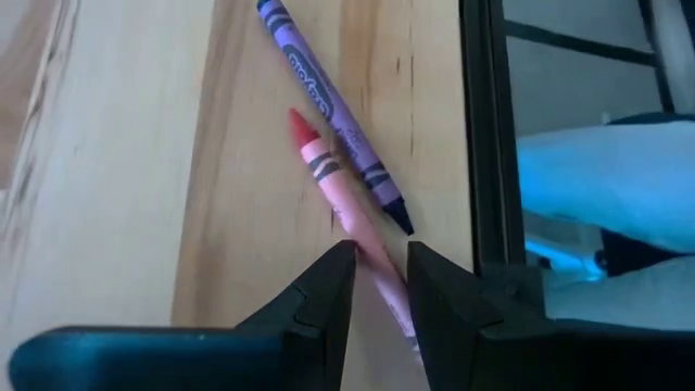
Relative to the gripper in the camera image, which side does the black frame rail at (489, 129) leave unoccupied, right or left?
left
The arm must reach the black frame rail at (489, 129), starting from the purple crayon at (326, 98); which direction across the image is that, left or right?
right
